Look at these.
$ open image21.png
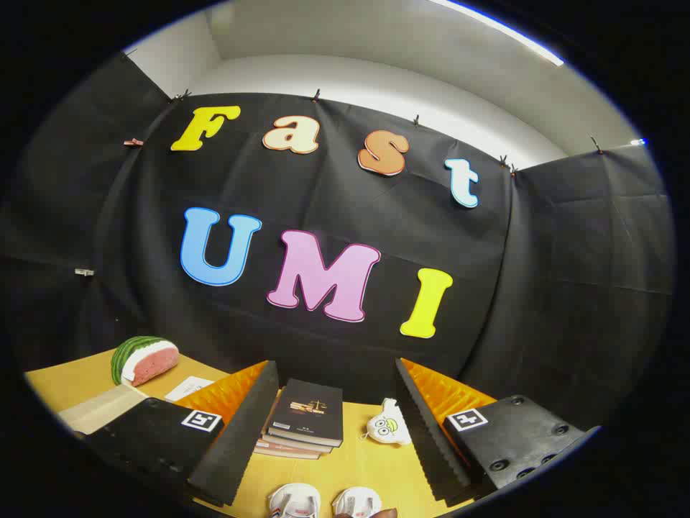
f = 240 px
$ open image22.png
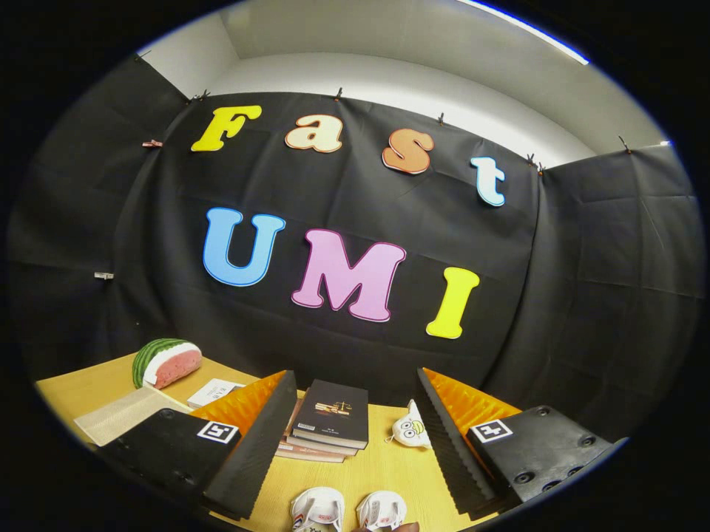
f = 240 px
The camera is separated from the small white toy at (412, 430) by 47.2 centimeters.
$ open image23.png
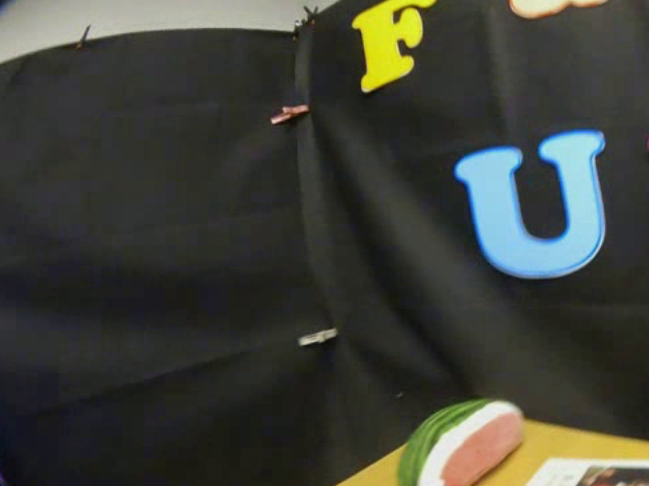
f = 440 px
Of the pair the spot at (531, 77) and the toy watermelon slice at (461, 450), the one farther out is the spot at (531, 77).
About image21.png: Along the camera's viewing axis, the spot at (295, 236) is 81.4 centimeters out.
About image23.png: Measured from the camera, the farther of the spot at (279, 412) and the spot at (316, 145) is the spot at (316, 145).
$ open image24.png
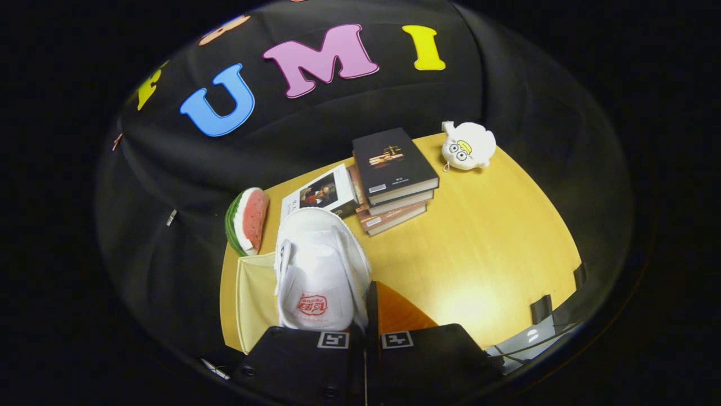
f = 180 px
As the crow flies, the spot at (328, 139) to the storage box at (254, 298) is 68.6 centimeters.
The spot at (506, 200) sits 40.4 centimeters from the camera.
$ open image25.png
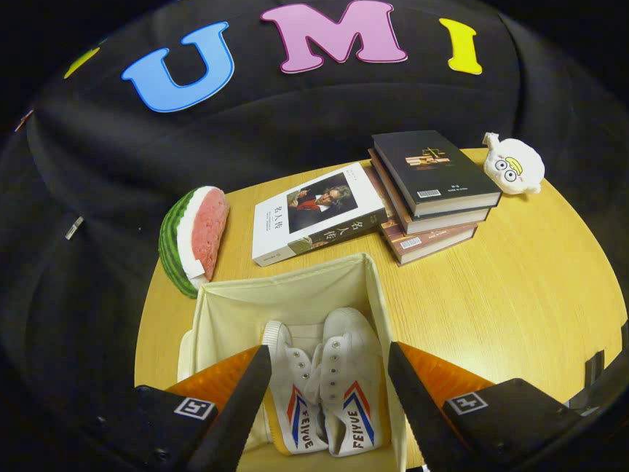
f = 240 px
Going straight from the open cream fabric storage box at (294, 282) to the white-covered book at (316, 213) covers 23.0 centimeters.
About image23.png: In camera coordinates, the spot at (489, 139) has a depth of 85.5 centimeters.
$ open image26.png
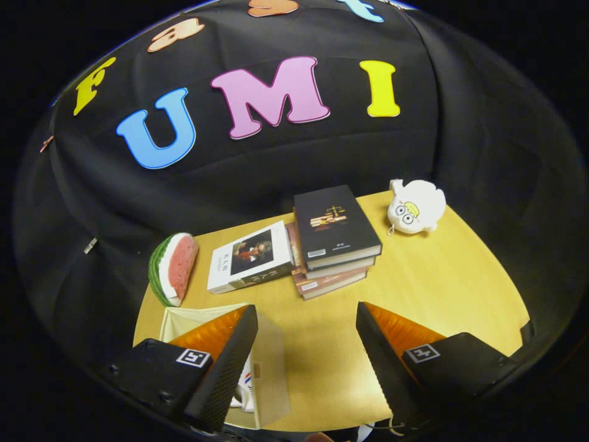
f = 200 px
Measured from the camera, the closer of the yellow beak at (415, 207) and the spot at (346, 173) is the yellow beak at (415, 207).
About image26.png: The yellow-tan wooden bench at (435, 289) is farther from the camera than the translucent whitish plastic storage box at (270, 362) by 9.0 centimeters.
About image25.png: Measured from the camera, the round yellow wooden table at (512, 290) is 29.4 centimeters away.
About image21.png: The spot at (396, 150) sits 88.9 centimeters from the camera.
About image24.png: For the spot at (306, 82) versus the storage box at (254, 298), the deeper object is the spot at (306, 82).
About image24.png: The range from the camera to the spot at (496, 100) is 59.1 centimeters.
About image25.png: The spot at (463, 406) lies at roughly 5.3 centimeters from the camera.
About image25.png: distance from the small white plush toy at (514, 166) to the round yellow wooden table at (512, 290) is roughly 32.6 centimeters
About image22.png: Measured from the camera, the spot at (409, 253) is 85.9 centimeters away.
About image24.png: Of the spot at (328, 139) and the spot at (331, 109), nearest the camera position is the spot at (331, 109).
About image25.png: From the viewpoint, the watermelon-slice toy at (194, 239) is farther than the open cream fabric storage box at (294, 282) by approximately 19.4 centimeters.
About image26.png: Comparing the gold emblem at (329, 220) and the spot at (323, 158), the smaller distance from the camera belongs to the gold emblem at (329, 220).
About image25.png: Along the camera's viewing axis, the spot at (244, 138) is 62.5 centimeters out.
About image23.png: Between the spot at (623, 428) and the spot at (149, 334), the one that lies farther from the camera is the spot at (149, 334).
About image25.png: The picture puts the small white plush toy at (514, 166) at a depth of 37.8 centimeters.
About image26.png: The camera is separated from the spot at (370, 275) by 45.3 centimeters.
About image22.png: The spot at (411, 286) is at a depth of 85.8 centimeters.
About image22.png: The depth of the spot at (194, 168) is 81.0 centimeters.
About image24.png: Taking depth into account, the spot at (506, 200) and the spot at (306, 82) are 76.7 centimeters apart.
